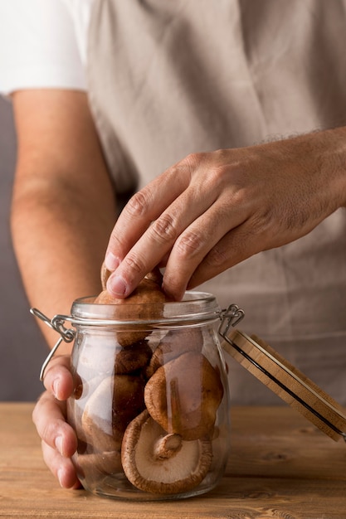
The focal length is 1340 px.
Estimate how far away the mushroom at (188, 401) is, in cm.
78.0
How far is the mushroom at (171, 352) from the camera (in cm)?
79.0
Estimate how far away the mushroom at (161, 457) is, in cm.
77.5
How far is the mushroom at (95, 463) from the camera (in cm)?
79.5
